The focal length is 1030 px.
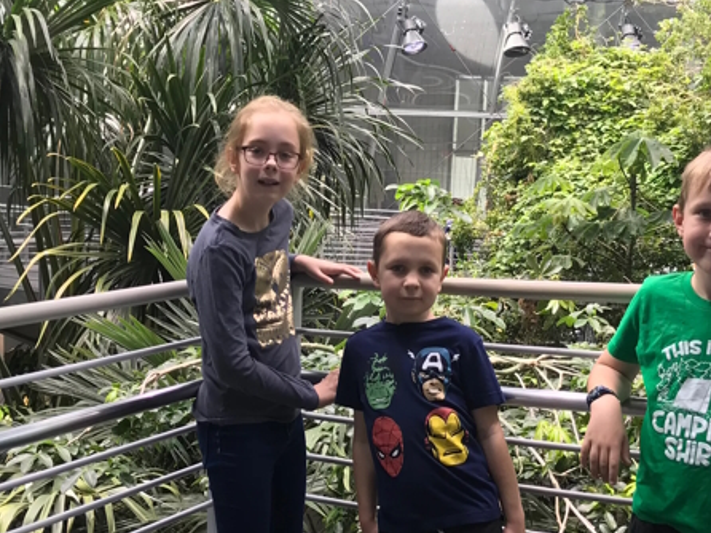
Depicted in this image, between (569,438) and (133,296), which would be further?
(569,438)

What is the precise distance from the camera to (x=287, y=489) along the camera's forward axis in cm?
226

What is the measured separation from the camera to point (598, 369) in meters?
1.95

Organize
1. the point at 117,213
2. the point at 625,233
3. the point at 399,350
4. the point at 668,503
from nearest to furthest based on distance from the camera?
1. the point at 668,503
2. the point at 399,350
3. the point at 117,213
4. the point at 625,233

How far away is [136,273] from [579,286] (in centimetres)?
334

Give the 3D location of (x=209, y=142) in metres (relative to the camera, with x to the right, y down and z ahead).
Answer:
(-0.74, -0.63, 5.25)

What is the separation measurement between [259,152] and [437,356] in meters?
0.55

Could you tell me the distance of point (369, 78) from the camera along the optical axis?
643 cm

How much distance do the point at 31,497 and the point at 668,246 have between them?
163 inches

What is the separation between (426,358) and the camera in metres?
2.01

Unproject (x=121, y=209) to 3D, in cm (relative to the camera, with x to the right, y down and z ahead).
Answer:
(-114, -27, 502)

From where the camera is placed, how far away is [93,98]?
18.8ft

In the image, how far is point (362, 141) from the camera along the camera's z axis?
6.22 meters

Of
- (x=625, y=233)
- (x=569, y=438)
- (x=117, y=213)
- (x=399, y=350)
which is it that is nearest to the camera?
(x=399, y=350)

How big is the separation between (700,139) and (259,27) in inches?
109

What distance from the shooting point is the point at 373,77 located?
6665 millimetres

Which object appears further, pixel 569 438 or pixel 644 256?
pixel 644 256

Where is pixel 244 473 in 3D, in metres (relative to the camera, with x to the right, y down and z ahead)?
(-0.23, 0.43, 2.11)

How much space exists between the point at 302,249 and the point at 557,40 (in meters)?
7.91

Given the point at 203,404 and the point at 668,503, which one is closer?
the point at 668,503

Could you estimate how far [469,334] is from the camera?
2029mm

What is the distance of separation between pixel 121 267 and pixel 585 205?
9.00 feet

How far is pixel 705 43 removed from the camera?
722 cm
